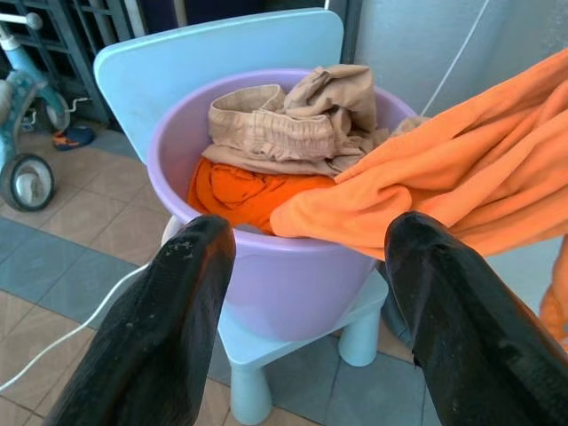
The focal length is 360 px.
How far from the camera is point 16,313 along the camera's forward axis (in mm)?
917

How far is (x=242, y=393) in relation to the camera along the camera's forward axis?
27.82 inches

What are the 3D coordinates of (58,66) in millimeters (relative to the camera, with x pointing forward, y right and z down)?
(1304, -837, -533)

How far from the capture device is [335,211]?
26.9 cm

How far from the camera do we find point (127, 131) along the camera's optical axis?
0.506m

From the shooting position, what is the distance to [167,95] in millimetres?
499

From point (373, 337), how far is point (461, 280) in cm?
76.4

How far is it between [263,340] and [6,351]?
716 mm

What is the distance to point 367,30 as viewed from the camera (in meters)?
0.940

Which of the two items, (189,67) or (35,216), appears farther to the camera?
(35,216)

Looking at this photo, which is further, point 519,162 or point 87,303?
point 87,303

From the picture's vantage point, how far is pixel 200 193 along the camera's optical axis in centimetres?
46.3

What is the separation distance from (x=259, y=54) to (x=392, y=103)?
206 millimetres

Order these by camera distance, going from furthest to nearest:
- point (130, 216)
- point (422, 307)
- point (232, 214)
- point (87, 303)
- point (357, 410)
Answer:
point (130, 216)
point (87, 303)
point (357, 410)
point (232, 214)
point (422, 307)

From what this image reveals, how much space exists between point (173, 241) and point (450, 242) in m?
0.061

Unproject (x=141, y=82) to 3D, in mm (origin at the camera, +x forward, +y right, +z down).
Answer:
(478, -195, -172)

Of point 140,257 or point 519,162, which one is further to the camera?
point 140,257

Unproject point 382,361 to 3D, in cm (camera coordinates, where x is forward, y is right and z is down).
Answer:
(84.5, 22.5, 35.3)

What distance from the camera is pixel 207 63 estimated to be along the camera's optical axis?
1.639 feet

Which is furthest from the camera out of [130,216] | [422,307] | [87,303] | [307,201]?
[130,216]

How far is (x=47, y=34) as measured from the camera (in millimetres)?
1220

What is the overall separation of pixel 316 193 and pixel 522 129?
141 mm

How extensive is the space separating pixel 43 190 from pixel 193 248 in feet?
4.133
